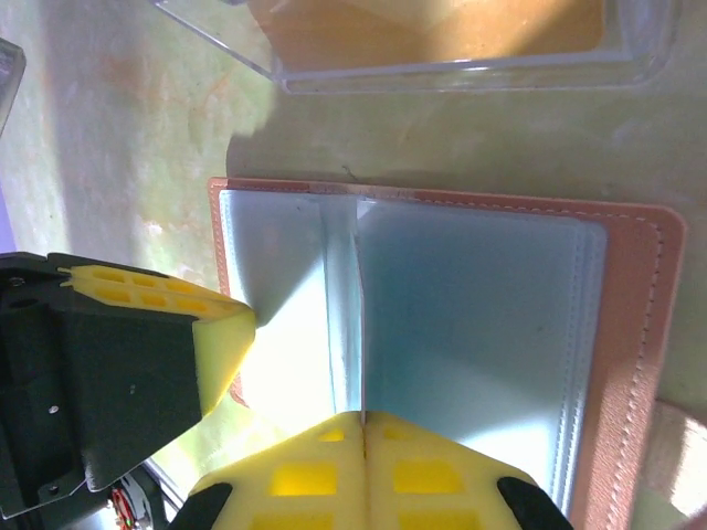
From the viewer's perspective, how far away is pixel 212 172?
185 mm

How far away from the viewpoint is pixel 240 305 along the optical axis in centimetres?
16.5

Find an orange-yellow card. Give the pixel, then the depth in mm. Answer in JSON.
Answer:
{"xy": [442, 28], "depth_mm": 102}

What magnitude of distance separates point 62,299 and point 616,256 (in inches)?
5.41

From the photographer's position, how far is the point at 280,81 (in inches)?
5.68

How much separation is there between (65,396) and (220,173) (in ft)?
0.33

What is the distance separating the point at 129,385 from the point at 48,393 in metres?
0.02

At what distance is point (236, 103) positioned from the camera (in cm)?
16.3

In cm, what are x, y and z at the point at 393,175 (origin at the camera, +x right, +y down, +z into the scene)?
(1.1, -2.6, 12.2)

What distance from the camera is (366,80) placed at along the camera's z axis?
121 millimetres

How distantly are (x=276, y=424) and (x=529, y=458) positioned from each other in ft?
0.39

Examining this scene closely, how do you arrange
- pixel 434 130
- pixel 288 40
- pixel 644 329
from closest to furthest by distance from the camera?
pixel 644 329 → pixel 434 130 → pixel 288 40

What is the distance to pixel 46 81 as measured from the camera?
30.2cm

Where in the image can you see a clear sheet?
(475, 298)

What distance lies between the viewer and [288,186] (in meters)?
0.15

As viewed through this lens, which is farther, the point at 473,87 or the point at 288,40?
the point at 288,40

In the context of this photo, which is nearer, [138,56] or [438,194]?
[438,194]

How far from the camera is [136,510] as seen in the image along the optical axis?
365 mm

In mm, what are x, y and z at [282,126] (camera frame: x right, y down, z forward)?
(-26, -48, 148)
